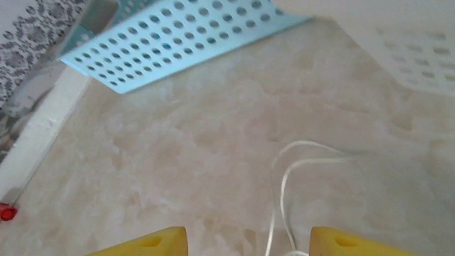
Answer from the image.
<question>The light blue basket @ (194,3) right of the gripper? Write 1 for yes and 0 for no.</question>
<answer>0</answer>
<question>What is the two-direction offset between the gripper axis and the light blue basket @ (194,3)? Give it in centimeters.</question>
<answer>The alignment correction needed for the light blue basket @ (194,3) in the gripper frame is 4.5 cm left and 5.4 cm up.</answer>
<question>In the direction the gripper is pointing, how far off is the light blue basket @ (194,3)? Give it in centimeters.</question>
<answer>The light blue basket @ (194,3) is 21.2 cm ahead.</answer>
